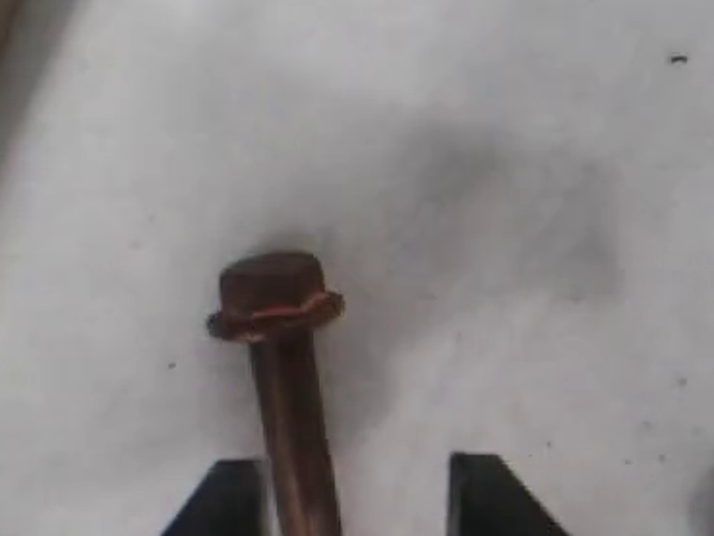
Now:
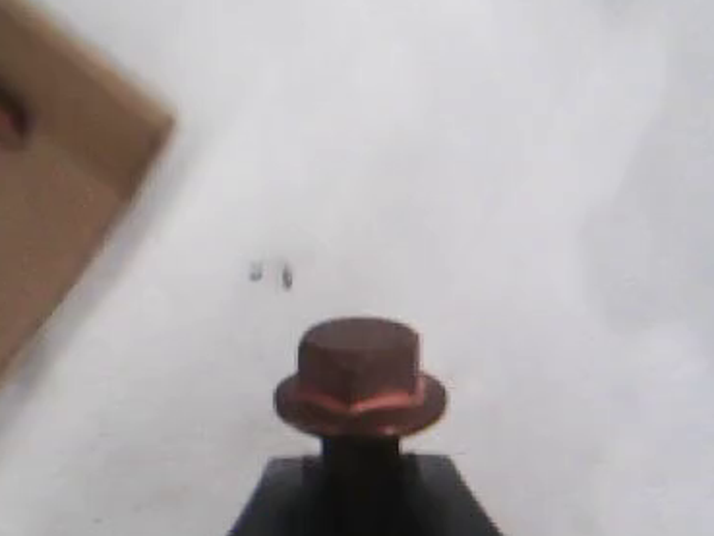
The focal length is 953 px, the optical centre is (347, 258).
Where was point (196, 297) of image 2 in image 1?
[254, 95]
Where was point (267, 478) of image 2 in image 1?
on the gripper
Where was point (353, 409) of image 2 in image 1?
moved
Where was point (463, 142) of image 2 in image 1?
out of view
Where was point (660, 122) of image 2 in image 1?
out of view
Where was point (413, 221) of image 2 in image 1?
out of view
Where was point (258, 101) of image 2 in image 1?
out of view
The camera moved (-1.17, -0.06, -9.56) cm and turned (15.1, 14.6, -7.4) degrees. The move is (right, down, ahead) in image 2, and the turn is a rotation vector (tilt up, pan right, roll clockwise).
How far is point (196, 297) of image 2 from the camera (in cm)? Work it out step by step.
Same point in image 1: (254, 95)
Lens distortion: small
Without the rotation = (254, 95) rotated by (-15.1, -14.6, 7.4) degrees = (6, 319)
Parallax in x = 6 − 196 = -190 px
Pixels from centre = 6 − 347 = -341 px
Depth = (focal length × move right − pixels from centre × move ahead) ÷ parallax = (953 × (-1.17) − (-341) × (-9.56)) ÷ (-190) = (-1115.01 − 3259.96) ÷ (-190) = -4374.97 ÷ (-190) = 23.0 cm
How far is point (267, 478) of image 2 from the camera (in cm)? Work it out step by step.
Same point in image 1: it moves with the camera, so can't triangulate
Estimated depth ≈ 10.8 cm
